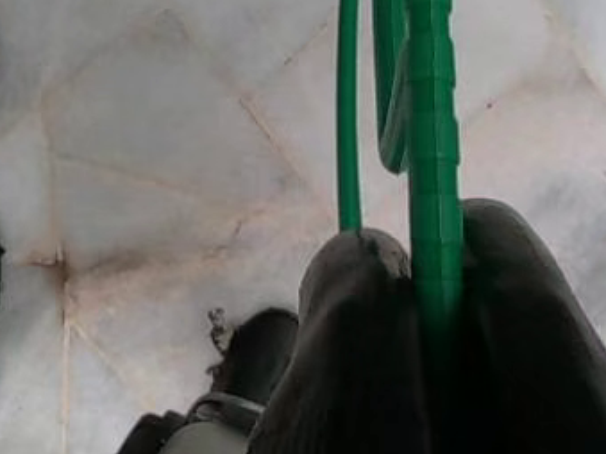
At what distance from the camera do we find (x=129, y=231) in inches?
24.27

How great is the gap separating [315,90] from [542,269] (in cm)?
54.9

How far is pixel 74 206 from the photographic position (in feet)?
2.02

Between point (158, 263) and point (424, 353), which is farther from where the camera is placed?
point (158, 263)

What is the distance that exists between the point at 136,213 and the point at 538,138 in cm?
34.7

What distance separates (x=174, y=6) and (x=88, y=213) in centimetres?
18.7

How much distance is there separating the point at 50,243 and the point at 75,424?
0.522ft

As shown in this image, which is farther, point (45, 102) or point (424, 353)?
point (45, 102)

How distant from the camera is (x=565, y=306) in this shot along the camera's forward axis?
0.07m

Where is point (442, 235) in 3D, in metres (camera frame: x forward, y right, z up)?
(0.073, 0.014, -0.001)

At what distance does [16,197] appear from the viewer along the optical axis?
2.022ft

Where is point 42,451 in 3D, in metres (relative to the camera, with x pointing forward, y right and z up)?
(0.630, -0.229, -0.197)

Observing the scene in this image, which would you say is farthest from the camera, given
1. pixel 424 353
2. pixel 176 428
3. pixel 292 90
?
pixel 292 90

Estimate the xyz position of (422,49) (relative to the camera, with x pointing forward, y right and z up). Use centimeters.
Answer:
(7.6, 1.2, 1.9)

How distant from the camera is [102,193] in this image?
0.61 m

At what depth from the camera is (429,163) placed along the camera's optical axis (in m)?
0.07

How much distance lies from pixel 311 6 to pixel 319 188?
150 millimetres

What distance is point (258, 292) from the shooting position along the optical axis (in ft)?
2.03

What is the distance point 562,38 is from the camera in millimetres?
603

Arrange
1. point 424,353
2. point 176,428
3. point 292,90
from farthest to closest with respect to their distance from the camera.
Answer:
point 292,90 > point 176,428 > point 424,353

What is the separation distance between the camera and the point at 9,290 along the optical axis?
62.4cm

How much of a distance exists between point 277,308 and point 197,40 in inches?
9.22

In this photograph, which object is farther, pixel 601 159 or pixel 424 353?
pixel 601 159
